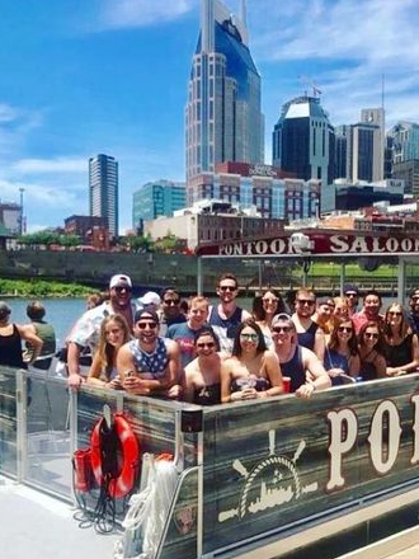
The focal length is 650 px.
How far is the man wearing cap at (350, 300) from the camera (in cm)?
693.2
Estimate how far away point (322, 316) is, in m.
5.938
